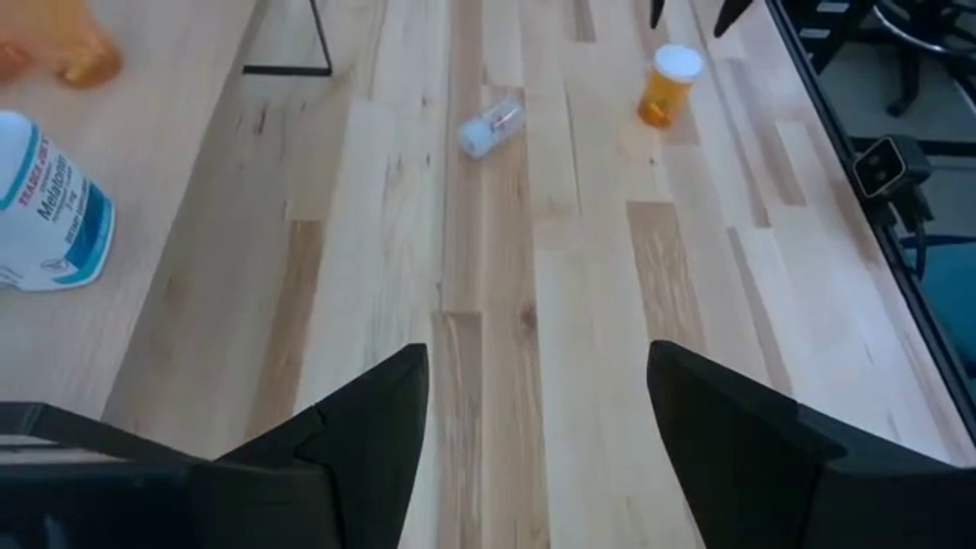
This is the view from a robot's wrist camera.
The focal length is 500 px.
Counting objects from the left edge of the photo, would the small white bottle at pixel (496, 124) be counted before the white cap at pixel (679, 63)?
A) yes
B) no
A
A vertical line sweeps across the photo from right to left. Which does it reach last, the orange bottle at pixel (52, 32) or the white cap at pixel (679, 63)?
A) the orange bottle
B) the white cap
A
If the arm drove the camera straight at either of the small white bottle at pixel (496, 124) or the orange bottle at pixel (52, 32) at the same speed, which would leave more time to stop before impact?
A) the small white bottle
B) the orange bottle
A
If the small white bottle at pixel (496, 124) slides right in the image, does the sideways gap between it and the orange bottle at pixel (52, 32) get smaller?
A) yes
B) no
B
